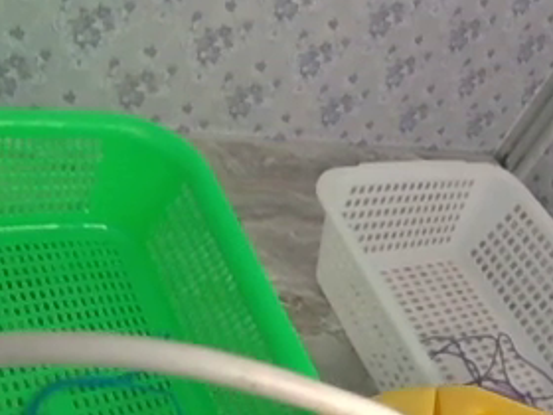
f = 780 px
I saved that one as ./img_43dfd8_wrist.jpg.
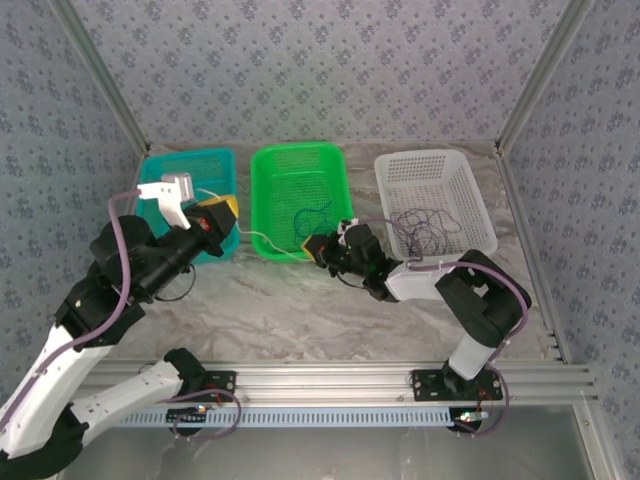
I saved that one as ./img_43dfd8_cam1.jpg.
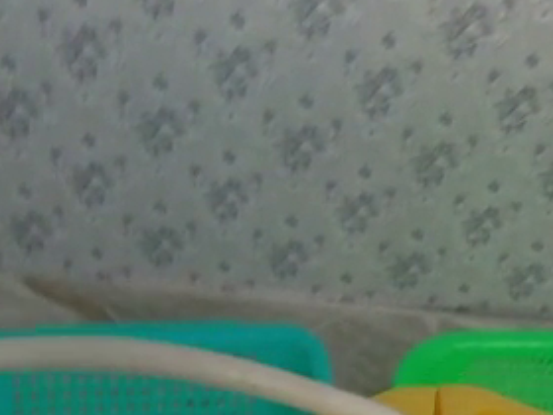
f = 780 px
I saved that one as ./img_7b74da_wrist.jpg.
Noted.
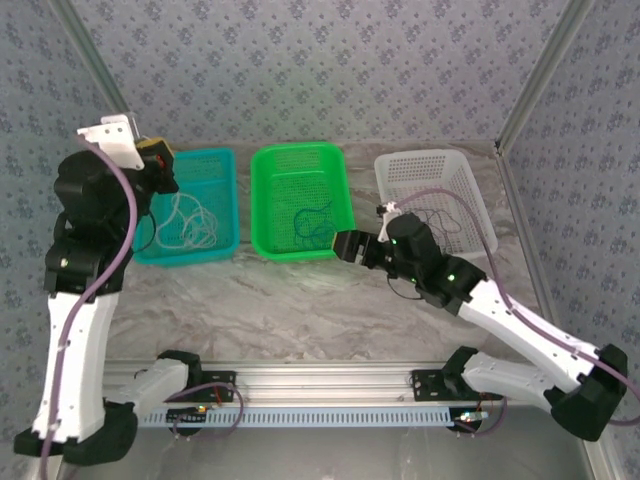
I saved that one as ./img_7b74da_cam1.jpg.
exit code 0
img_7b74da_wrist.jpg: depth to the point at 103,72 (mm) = 635
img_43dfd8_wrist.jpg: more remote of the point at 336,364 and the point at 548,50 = point at 548,50
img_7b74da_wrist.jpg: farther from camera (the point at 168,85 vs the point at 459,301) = point at 459,301
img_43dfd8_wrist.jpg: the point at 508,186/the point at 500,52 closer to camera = point at 508,186
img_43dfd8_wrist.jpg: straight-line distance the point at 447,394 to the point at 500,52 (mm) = 889
